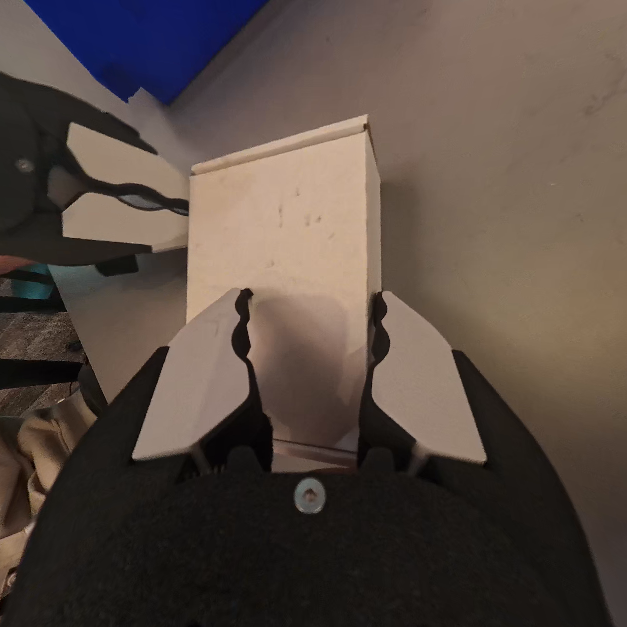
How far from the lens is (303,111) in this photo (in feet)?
0.63

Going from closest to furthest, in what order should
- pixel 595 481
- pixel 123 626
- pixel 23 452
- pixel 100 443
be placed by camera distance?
pixel 123 626, pixel 100 443, pixel 595 481, pixel 23 452

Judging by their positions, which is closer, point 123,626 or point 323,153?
point 123,626

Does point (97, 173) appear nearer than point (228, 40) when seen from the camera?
Yes

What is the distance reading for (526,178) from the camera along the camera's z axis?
14.4 cm

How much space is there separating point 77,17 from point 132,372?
24.7cm

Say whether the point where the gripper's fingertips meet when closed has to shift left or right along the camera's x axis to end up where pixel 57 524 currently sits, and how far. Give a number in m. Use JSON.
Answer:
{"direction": "left", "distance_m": 0.046}

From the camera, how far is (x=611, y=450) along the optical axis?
0.13 metres

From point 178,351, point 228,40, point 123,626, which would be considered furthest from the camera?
point 228,40

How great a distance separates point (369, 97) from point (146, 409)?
217mm

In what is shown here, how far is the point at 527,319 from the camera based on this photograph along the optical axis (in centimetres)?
14.0

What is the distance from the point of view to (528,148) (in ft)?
0.47

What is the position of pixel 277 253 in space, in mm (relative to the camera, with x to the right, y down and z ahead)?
(-18, -30, 133)

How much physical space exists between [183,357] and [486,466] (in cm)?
8.7

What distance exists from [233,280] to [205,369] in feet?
0.23

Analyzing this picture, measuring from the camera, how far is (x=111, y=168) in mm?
150

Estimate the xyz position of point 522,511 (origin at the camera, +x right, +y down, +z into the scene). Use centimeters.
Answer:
(4.0, 3.8, 5.1)

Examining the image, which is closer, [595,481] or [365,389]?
[365,389]

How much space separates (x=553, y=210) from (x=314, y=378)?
0.502 ft

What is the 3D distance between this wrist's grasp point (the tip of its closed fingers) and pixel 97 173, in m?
0.14

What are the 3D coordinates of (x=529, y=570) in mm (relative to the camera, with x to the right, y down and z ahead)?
(34, 40, 41)

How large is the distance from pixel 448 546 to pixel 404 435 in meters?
0.02

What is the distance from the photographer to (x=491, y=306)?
0.479 feet

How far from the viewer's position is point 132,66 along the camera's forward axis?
0.20 meters

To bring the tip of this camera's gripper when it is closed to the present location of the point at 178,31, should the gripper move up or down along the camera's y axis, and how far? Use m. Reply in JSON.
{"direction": "up", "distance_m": 0.198}

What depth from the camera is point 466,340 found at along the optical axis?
0.15 meters

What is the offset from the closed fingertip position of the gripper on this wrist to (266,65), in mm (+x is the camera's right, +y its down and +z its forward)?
(-36, -183, 62)
